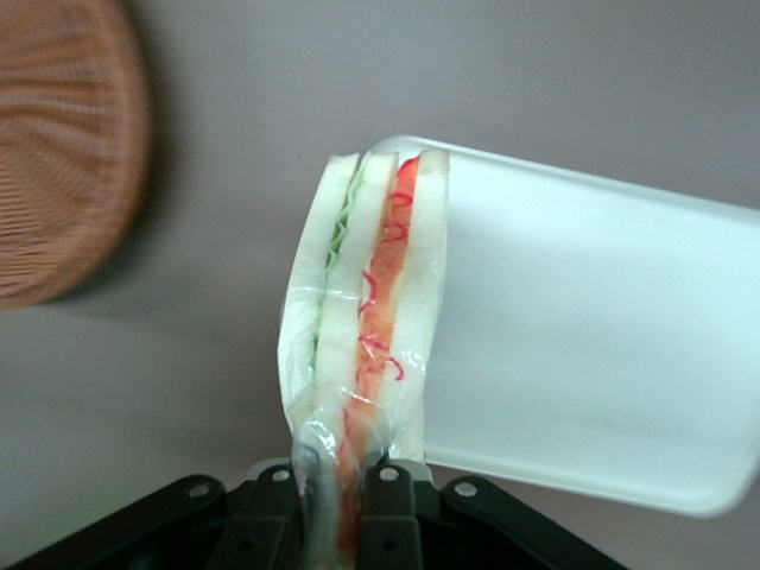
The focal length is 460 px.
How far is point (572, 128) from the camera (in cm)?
31.6
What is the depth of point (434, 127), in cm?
32.1
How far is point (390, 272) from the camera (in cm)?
14.6
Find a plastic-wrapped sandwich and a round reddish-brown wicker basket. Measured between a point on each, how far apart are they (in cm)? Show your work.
Plastic-wrapped sandwich: at (362, 302), depth ≈ 14.2 cm
Round reddish-brown wicker basket: at (73, 80), depth ≈ 31.0 cm
Gap across the image ≈ 25.1 cm
Depth gap = 31.0 − 14.2 = 16.8 cm
Straight-line distance = √(gap across the image² + depth gap²) = √(25.1² + 16.8²) = 30.2 cm
